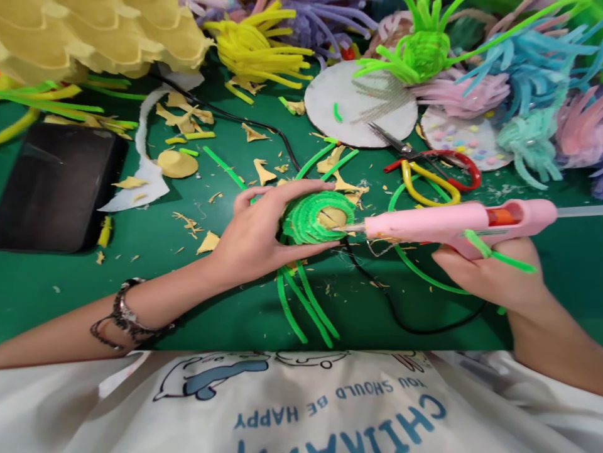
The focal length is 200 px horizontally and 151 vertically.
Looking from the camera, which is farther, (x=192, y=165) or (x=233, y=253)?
(x=192, y=165)

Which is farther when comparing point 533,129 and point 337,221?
point 533,129

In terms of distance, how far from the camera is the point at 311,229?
0.494 ft

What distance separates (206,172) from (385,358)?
0.294 metres

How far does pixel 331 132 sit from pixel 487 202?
0.230m

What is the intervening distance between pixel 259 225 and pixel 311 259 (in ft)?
0.322

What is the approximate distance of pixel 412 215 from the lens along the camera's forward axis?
5.02 inches

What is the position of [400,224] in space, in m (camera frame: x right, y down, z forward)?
(0.065, -0.001, 0.129)

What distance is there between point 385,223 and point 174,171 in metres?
0.216

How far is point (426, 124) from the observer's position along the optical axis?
9.84 inches

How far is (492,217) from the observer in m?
0.119

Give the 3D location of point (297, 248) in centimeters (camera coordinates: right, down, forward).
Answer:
(-0.3, 2.4, 16.8)

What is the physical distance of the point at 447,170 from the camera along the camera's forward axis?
25.1cm

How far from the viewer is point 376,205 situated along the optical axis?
235 millimetres

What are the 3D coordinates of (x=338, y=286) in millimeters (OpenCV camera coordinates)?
(40, 84, 216)

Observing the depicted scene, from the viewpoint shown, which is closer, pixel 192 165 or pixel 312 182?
pixel 312 182

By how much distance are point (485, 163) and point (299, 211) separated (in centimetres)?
27.1

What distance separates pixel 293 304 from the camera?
0.688 ft

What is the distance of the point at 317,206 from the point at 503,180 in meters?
0.287

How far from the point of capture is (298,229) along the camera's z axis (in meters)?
0.153

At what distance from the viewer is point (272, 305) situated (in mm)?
208
